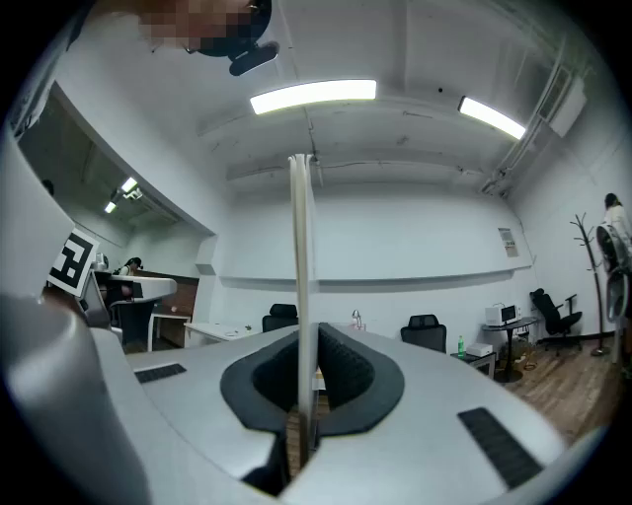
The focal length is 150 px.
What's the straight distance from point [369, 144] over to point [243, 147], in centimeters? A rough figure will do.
roughly 204 centimeters
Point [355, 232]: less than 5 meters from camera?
yep
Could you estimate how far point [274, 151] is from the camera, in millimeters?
roughly 2133 millimeters
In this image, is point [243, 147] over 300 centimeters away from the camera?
nope
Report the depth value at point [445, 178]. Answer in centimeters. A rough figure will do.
roughly 201 centimeters
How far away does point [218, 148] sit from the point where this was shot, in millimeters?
roughly 1979 millimeters
